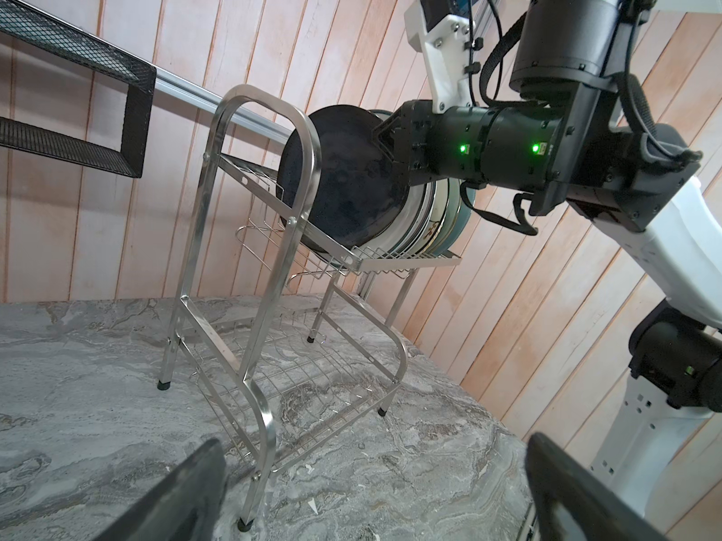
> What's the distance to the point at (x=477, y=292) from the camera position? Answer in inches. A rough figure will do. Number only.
35
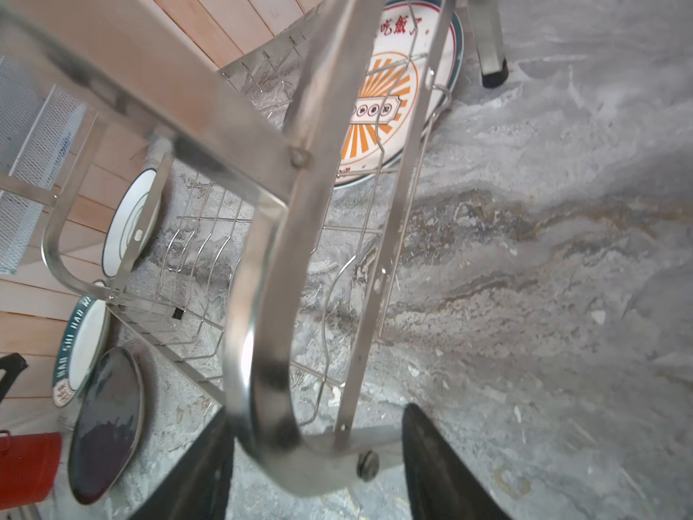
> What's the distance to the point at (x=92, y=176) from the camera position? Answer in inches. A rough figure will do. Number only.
23
